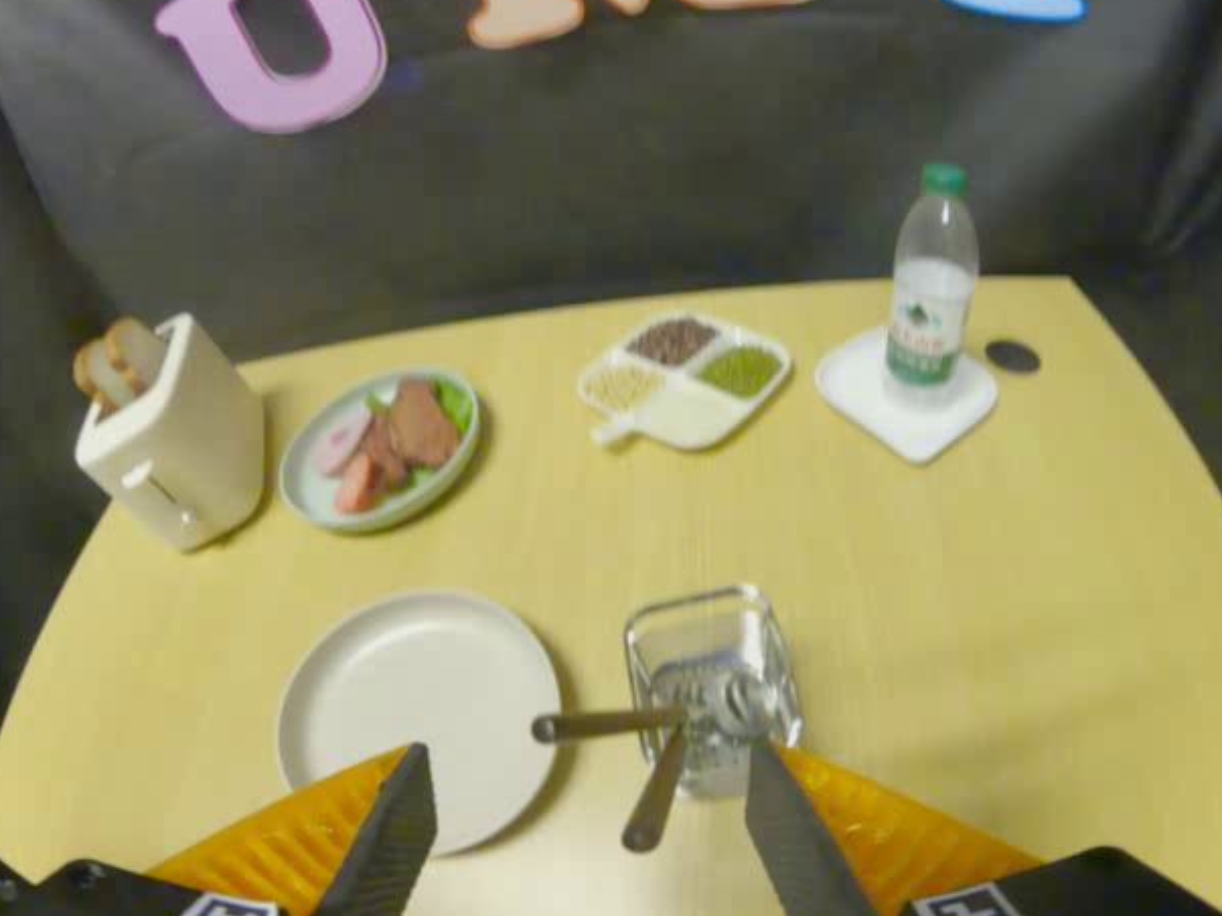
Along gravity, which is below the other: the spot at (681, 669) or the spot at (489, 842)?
spot at (489, 842)
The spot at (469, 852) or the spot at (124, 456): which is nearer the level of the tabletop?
spot at (469, 852)
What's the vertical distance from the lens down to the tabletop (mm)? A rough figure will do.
382
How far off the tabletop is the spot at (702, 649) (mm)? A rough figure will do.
37
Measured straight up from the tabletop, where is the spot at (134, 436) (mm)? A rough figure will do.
162
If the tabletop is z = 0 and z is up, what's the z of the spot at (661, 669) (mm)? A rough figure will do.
44
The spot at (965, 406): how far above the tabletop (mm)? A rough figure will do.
16
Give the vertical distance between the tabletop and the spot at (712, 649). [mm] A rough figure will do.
35
